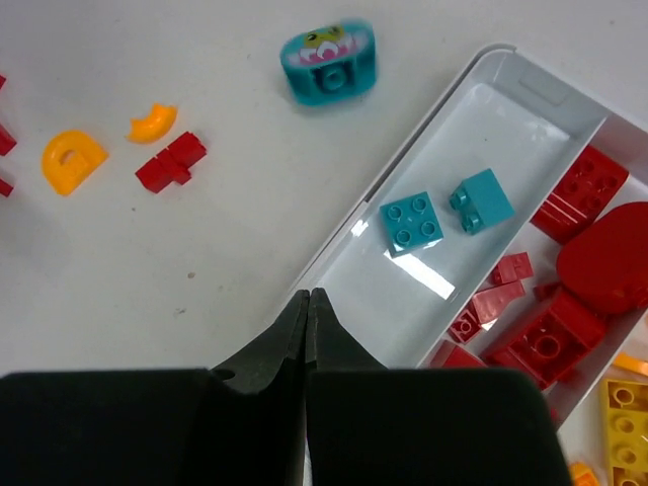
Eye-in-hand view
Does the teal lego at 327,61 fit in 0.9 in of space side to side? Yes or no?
No.
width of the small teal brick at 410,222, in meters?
About 0.03 m across.
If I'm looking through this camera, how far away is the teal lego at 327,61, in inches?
It's roughly 10 in from the lens.
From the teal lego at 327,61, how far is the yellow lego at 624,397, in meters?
0.27 m
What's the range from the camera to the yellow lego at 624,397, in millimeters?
Around 224 mm.
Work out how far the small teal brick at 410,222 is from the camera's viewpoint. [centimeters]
Depth: 25 cm.
